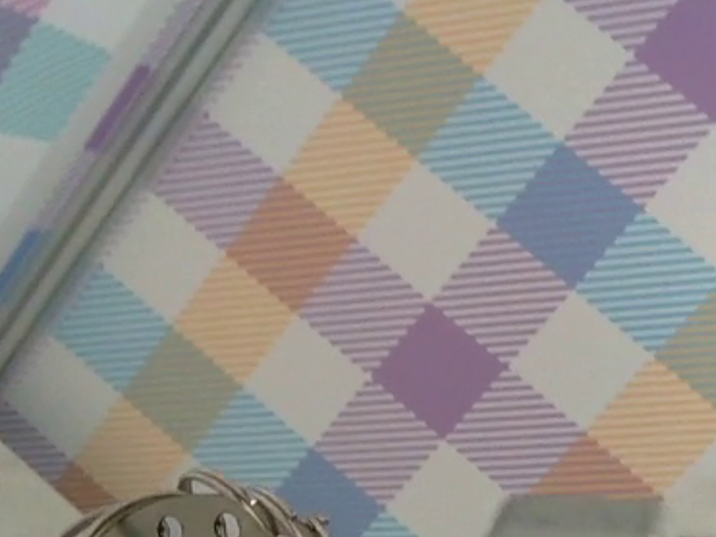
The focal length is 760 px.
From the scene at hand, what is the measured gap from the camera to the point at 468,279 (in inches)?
25.92

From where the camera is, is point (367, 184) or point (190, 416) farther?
point (190, 416)

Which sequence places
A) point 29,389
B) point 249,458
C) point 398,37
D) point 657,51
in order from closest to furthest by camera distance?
point 657,51
point 398,37
point 249,458
point 29,389

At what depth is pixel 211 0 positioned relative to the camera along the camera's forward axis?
67.1 cm

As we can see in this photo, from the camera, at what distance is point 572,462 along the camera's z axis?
2.103 feet

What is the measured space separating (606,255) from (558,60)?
16.6cm

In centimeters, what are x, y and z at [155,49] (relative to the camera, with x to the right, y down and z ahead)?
(-16.7, -18.0, 66.7)

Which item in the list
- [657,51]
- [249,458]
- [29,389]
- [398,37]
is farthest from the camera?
[29,389]

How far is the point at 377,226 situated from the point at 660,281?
24.8 centimetres

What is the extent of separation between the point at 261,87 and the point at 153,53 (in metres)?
0.092

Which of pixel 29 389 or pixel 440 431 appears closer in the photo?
pixel 440 431

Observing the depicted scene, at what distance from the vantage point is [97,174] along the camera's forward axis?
2.315 feet

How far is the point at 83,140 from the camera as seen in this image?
0.673m

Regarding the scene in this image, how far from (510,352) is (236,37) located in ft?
1.188

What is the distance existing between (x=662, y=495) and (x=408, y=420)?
234 millimetres

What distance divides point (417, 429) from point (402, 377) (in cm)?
4.9

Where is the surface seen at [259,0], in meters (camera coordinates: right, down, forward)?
(-0.082, -0.226, 0.680)

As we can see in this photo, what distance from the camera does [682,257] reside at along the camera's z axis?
0.612 m

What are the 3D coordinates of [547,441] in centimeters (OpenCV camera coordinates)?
(16.7, 15.2, 64.6)

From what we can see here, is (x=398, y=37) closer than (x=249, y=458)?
Yes

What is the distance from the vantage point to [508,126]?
0.644 meters

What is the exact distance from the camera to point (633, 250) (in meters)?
0.622

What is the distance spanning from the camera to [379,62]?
2.200 ft
